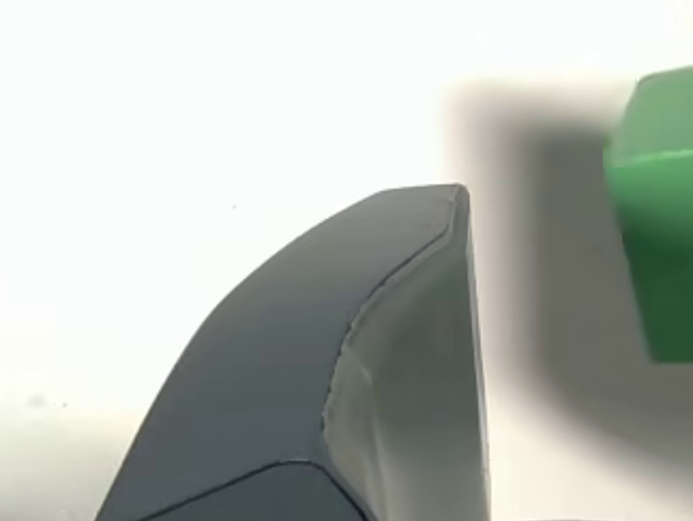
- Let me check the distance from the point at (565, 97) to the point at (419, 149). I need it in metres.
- 0.035 metres
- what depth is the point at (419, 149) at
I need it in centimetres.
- 18.5 centimetres
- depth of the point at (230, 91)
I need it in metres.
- 0.199 metres
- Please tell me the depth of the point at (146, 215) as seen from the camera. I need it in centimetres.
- 23.2 centimetres
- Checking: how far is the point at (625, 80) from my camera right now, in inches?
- 6.2 inches
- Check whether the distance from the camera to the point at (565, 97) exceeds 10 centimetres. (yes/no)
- Yes
